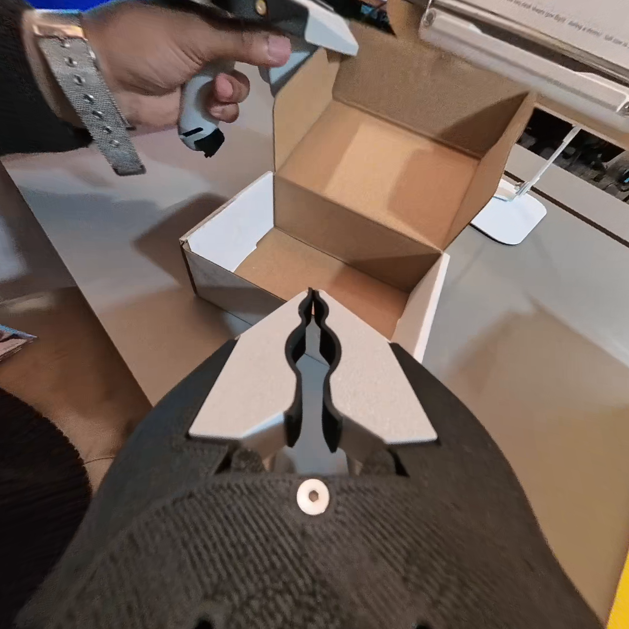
the point at (577, 81) depth (from camera)	8.2 inches
the point at (429, 195) camera distance	8.5 inches
estimated depth of the point at (376, 222)	8.0 inches
sensor-to-point at (137, 363) distance	6.5 inches
the point at (311, 400) observed depth	6.8 inches
the point at (288, 466) distance from lens	5.9 inches
distance from camera to the point at (530, 498)	6.5 inches
